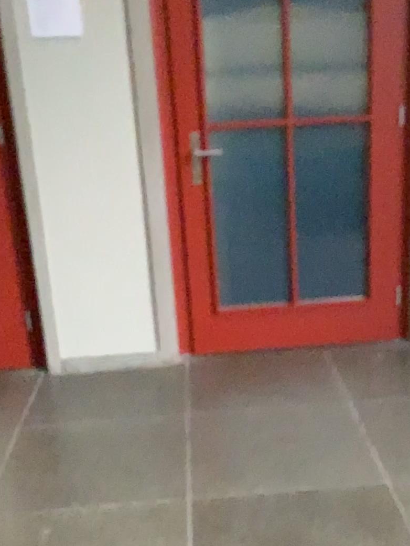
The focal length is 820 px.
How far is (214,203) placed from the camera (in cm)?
392

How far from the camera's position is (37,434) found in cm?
334

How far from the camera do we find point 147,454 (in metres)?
3.11

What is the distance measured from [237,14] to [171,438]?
1.90m

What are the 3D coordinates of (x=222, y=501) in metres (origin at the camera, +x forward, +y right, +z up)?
(2.74, 0.06, -0.77)

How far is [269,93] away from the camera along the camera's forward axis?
3800mm

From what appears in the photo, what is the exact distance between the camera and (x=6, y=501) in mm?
2829

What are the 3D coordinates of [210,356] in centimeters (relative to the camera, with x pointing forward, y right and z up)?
(407, 3, -41)

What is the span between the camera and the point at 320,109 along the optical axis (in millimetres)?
3821

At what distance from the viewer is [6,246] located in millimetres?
3917

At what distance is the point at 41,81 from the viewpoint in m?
3.67

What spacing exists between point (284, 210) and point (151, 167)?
2.17 feet

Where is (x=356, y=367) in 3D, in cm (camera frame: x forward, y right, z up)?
(381, 71, -45)

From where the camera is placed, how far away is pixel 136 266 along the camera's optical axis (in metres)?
3.89
